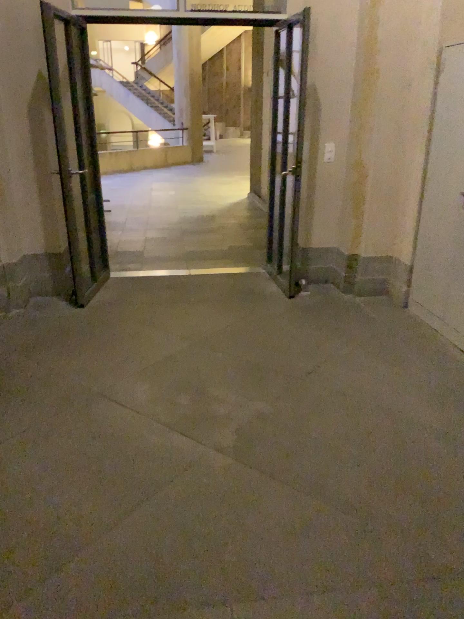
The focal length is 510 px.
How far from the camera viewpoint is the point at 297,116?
4422 millimetres

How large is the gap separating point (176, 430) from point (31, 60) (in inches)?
127

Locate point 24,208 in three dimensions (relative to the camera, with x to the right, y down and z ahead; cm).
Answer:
(-166, -76, 414)

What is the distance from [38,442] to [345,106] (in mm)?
3245

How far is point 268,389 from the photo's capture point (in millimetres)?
2928

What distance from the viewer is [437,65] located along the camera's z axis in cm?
350

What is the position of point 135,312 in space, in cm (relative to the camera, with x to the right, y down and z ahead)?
(-74, 7, 401)

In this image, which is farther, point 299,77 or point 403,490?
point 299,77

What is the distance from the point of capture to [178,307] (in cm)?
409

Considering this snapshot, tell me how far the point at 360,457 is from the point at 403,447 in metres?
0.23

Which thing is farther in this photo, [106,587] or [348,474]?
[348,474]

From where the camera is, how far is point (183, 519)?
2.00m

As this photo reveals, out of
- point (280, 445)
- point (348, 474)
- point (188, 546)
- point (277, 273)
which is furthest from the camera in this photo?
point (277, 273)

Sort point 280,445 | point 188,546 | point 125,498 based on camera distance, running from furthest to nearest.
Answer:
point 280,445
point 125,498
point 188,546

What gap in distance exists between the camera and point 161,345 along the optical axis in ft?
11.3

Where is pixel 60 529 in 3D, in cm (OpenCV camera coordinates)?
(-65, 86, 195)

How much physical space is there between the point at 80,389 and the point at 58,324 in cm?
103

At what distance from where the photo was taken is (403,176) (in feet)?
13.2

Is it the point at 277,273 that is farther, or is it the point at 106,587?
the point at 277,273

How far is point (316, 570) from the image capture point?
1783mm

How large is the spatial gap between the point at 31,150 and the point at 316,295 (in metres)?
2.61

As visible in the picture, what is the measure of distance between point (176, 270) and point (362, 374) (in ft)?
7.91

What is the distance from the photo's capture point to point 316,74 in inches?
163
